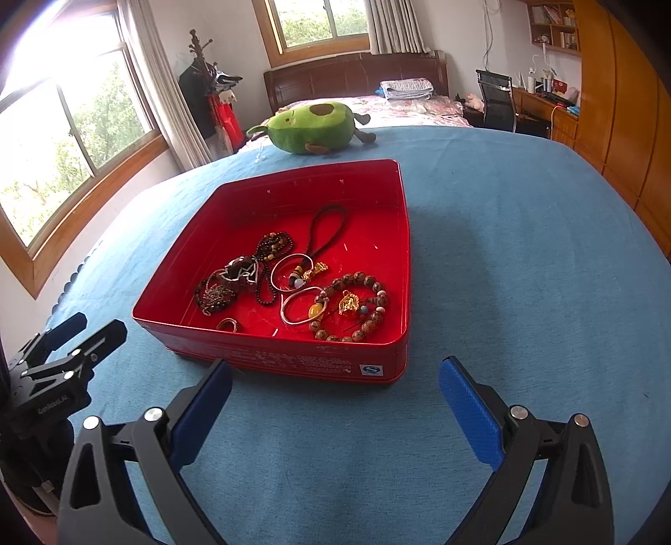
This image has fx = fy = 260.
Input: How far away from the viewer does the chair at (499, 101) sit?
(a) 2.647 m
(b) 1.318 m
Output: b
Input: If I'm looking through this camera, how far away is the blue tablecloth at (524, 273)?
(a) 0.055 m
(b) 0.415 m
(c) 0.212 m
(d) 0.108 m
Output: c
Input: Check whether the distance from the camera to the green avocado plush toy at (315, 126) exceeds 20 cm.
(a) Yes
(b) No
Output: a
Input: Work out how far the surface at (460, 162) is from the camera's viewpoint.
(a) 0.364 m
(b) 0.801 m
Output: a
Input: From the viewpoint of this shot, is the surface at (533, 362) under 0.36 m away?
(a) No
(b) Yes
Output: b
